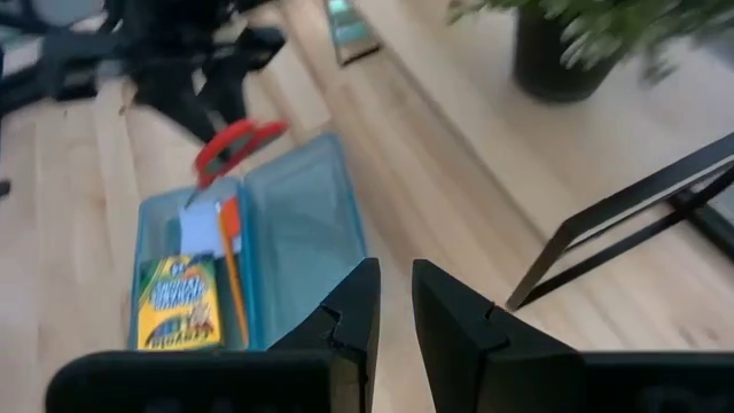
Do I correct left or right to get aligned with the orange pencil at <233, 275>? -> left
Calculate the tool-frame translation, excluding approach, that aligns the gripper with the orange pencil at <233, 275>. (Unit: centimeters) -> left: 15.3 centimeters; down: 15.1 centimeters
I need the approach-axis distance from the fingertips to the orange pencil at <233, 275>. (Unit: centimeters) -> 25.5 centimeters
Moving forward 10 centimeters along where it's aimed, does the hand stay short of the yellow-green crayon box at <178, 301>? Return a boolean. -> true
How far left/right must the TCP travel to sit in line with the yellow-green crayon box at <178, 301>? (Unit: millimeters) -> left: 196 millimeters
